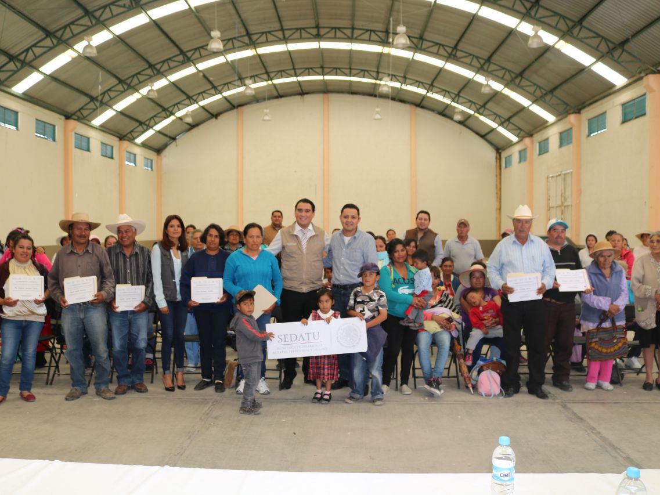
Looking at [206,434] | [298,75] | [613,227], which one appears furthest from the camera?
[298,75]

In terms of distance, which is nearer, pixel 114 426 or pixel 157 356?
pixel 114 426

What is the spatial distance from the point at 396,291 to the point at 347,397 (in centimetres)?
112

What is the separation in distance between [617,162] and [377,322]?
12322 millimetres

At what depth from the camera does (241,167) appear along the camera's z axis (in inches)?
915

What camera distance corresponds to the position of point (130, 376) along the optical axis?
5.50 meters

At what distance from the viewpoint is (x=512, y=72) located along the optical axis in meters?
16.9

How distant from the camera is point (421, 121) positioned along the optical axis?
76.0 ft

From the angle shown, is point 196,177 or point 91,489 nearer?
point 91,489

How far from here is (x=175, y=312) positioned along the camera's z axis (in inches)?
219

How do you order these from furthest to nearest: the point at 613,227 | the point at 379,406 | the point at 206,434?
the point at 613,227
the point at 379,406
the point at 206,434

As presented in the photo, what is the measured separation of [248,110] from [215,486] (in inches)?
882

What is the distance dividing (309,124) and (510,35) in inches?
398

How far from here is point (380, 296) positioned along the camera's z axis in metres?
5.14

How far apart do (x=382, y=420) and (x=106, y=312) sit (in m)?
2.81

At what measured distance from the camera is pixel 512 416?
188 inches

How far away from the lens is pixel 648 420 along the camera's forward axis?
470cm

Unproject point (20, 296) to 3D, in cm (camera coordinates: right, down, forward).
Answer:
(-280, 45, 490)

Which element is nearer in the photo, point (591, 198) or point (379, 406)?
point (379, 406)

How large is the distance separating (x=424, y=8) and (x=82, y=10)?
8.56 meters

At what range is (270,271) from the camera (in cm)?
526

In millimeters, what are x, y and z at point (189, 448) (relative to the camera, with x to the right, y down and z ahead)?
(-1026, 1470, 3978)

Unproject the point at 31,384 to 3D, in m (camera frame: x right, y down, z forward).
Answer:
(-2.85, 1.31, 5.16)
